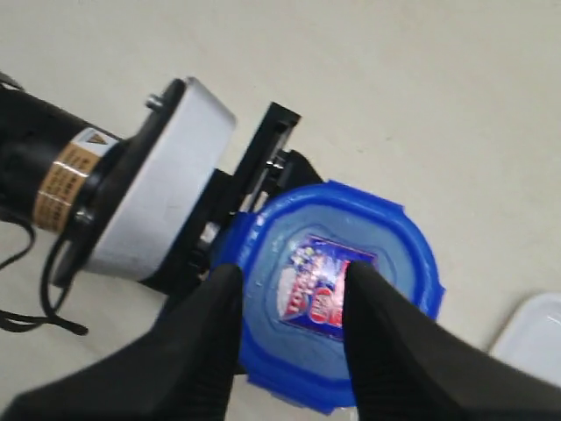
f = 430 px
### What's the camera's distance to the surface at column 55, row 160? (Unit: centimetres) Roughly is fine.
16 centimetres.

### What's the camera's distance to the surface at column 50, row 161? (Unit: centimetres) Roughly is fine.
16 centimetres.

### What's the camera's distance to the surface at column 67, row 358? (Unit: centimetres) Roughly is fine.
33 centimetres.

